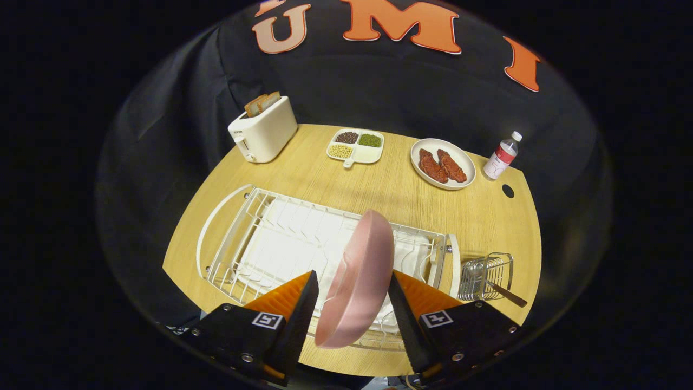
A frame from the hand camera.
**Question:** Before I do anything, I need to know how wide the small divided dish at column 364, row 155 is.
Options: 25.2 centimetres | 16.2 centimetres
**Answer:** 16.2 centimetres

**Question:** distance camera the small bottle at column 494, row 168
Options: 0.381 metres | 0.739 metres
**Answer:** 0.381 metres

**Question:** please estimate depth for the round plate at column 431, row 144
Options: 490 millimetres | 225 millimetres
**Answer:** 490 millimetres

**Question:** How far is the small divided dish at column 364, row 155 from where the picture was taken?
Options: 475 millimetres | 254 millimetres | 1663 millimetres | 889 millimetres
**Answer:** 475 millimetres

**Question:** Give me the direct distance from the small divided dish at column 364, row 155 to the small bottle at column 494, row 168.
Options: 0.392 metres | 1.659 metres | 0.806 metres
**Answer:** 0.392 metres

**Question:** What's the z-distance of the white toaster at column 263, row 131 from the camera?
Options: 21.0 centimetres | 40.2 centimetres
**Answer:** 40.2 centimetres

